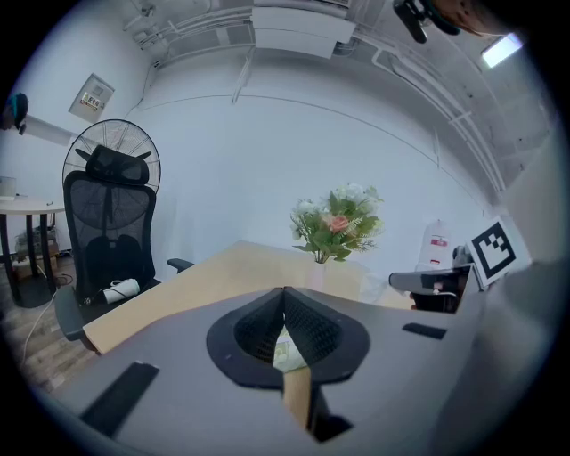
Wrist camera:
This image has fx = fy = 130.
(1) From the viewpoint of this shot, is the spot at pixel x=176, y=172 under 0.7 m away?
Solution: nope
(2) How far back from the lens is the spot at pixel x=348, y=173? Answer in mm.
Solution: approx. 1053 mm
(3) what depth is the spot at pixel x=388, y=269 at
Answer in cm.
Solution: approx. 110.8 cm
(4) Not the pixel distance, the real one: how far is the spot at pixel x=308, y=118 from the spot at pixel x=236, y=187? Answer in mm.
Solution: approx. 903 mm
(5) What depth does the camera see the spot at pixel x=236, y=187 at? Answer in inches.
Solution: approx. 40.7 in
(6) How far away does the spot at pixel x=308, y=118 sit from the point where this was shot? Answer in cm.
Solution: approx. 103.1 cm
